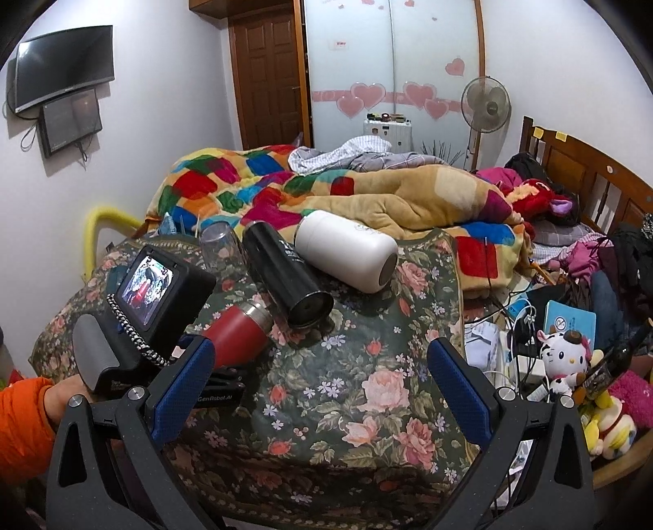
If the camera focused exactly on the white bottle at (357, 255), would the fan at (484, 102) be blurred because it lies in front of the focus or behind the focus?
=> behind the focus
To centre the fan in the shot, which way should the camera pan, right or left?
=> right
If someone meant to list the fan and the black tumbler from right to left but mistakenly went left to right, which would they name first, the black tumbler or the fan?
=> the black tumbler
If a loop walks image rows from top to bottom, which of the fan or the black tumbler does it hit first?
=> the fan
